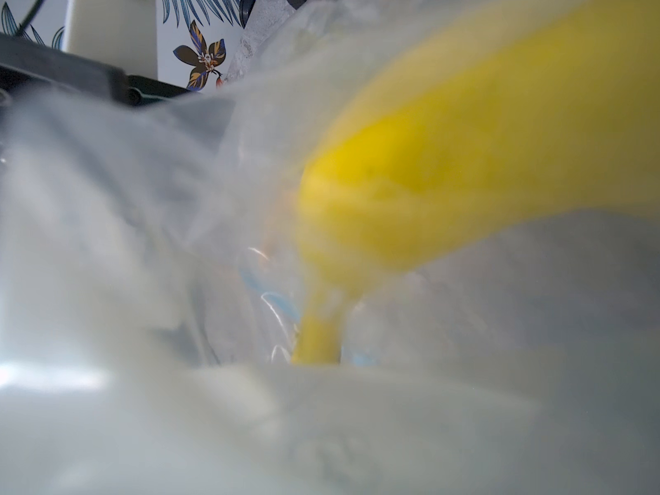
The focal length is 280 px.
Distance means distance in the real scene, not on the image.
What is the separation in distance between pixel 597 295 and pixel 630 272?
18 mm

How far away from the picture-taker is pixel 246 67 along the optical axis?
0.562 metres

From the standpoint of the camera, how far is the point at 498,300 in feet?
0.639

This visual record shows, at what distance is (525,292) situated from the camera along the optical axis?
187 mm

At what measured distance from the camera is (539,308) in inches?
7.11

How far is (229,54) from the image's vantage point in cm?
66.2

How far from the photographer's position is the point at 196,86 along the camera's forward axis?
645 mm

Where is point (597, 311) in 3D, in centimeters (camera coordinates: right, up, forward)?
(15.1, -3.4, 16.4)

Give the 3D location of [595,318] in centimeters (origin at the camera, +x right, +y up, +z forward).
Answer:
(15.0, -3.7, 16.4)

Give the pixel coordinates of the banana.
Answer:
(469, 162)

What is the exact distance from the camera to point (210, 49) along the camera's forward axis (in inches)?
24.96

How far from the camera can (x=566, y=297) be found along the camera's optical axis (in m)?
0.174
